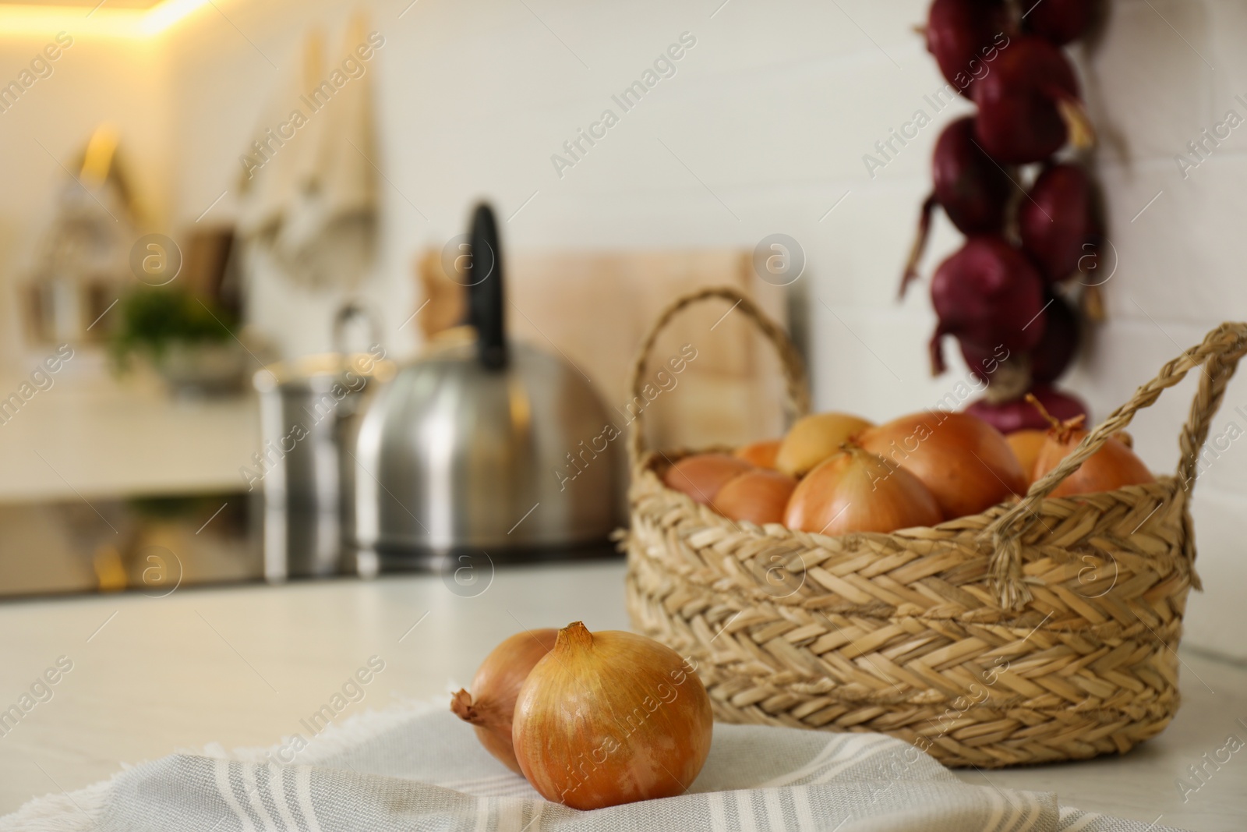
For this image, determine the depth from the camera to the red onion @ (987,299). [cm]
99.5
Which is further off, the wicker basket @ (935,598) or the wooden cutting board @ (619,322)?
wooden cutting board
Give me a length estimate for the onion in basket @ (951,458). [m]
0.073
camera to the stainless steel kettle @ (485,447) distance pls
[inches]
48.9
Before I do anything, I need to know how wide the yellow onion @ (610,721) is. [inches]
2.9
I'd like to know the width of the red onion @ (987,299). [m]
0.065
